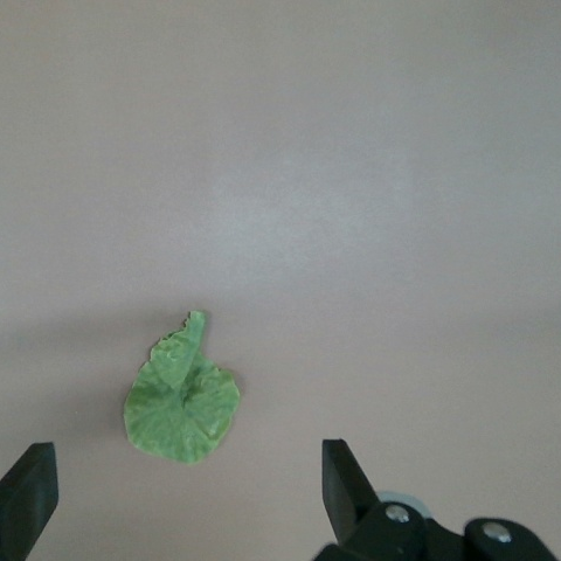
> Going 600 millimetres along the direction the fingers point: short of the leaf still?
nope
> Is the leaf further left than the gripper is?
yep
